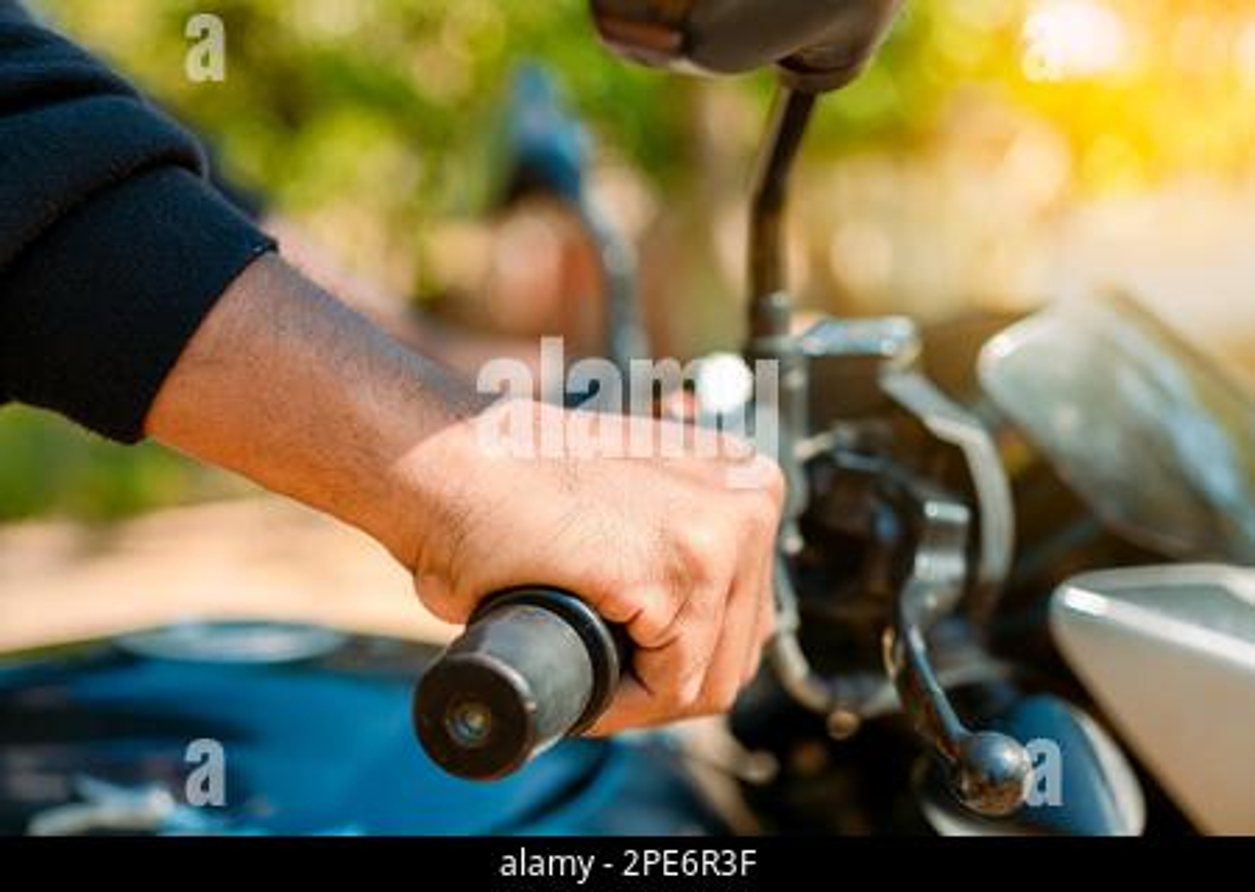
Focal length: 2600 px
When you look at this picture and think about how far things are from the camera, which would you say is nearer, the black handlebar grip or the brake lever?
That's the black handlebar grip.

the black handlebar grip, width
No need to be exact.
Looks like 0.04 m.

The brake lever at pixel [916, 675] is how far from the black handlebar grip at pixel [517, 684]? No need to be exact.
Estimated: 0.19 m.

